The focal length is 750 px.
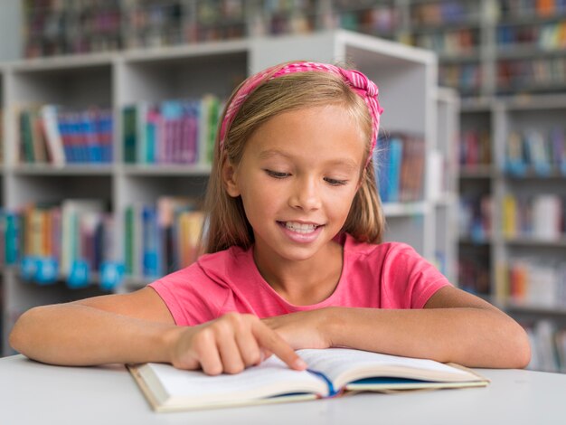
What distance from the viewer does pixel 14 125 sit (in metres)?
3.39

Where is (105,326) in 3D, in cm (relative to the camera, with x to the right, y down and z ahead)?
(-22, 14, 93)

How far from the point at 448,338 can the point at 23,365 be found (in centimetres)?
53

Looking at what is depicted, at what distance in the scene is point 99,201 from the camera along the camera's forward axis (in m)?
3.34

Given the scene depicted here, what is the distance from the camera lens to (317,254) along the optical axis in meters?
1.29

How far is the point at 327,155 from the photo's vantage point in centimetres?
108

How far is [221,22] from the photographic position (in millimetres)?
7223

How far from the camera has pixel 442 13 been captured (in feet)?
21.1

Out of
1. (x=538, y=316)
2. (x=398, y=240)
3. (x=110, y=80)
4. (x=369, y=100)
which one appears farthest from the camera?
(x=538, y=316)

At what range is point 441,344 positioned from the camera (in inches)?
36.6

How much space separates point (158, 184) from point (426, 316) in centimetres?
235

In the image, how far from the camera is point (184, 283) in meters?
1.24

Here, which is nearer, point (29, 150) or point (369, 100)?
point (369, 100)

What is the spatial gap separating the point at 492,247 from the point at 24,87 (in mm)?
3055

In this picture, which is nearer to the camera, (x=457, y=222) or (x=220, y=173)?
(x=220, y=173)

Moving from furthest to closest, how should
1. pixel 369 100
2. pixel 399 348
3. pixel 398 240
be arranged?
pixel 398 240
pixel 369 100
pixel 399 348

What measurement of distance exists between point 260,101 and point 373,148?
8.9 inches

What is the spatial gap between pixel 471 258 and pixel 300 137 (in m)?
4.31

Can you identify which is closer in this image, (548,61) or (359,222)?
(359,222)

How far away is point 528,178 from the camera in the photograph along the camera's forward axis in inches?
193

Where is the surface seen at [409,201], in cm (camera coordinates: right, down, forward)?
(48, -4, 287)

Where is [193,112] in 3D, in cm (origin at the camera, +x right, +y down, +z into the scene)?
(-34, -38, 285)

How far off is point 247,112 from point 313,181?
18 cm
